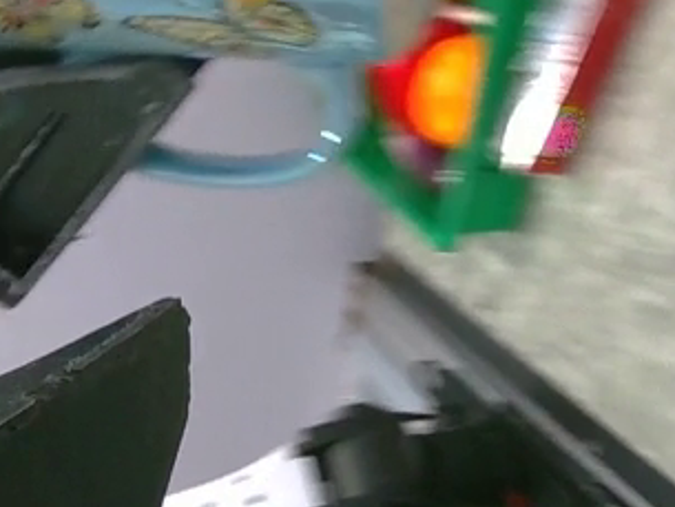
1. Could you check which is nearer to the camera, the spot at pixel (525, 109) or the spot at pixel (67, 231)?
That would be the spot at pixel (67, 231).
2. Now find how far the spot at pixel (660, 505) is from the spot at pixel (525, 109).
Close to 25.4 cm.
3. Tell me the distance from the viewpoint to the spot at pixel (160, 408).
About 14.0 cm.
4. How far apart are the spot at pixel (127, 446) and the spot at pixel (67, 231) in real space, point to point?
I get 15.7 cm.
5. What's the distance to the spot at pixel (603, 9) from the camera position?
Estimated at 48.4 cm.
6. What's the depth of the spot at pixel (565, 40) in this frame?
Roughly 49.9 cm from the viewpoint.
7. Order the spot at pixel (127, 446) and the spot at pixel (660, 505) by distance to the camera: which is closest?
Going with the spot at pixel (127, 446).
8. In three-dimensional space, how far apart are the spot at pixel (160, 408) and the spot at pixel (565, 40)?
Straight line: 42.1 cm.
